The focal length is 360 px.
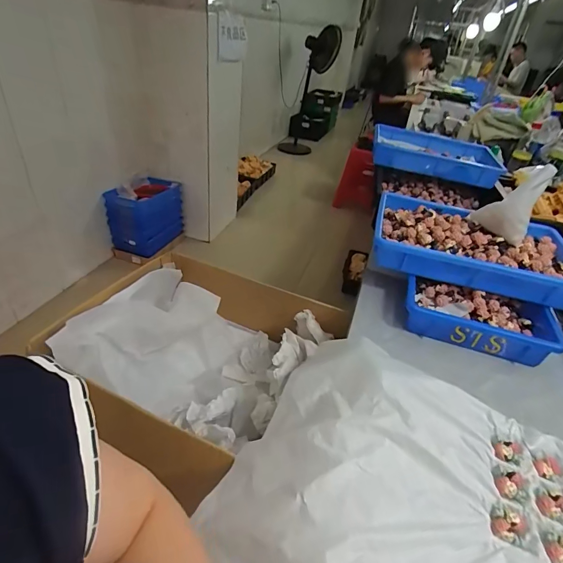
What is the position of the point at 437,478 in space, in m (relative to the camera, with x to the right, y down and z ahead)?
(0.173, 0.219, 0.397)

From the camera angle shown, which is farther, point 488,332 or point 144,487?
point 488,332

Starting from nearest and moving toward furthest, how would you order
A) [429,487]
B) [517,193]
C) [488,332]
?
[429,487] < [488,332] < [517,193]

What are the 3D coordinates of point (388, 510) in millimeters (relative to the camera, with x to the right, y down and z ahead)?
(109, 235, 366)

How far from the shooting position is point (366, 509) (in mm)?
365

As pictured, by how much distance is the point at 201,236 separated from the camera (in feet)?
8.646

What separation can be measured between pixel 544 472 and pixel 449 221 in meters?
0.491

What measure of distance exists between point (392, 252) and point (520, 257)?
0.768 ft

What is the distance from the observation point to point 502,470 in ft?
1.373

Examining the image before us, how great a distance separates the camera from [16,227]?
1581mm

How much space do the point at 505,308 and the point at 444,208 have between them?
0.266 m

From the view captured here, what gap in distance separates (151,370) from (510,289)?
2.333 feet

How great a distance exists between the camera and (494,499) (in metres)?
0.391

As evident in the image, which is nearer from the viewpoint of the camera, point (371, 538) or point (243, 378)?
point (371, 538)

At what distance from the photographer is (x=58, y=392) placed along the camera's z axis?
211 mm

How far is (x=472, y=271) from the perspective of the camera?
636 millimetres

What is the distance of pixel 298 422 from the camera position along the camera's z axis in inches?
18.74

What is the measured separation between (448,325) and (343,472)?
12.95 inches

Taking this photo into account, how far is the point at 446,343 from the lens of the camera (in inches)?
24.77

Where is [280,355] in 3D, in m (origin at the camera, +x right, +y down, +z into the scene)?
(-0.002, 0.145, 0.701)

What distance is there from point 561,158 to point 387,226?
35.63 inches

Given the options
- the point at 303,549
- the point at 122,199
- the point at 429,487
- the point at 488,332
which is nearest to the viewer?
the point at 303,549
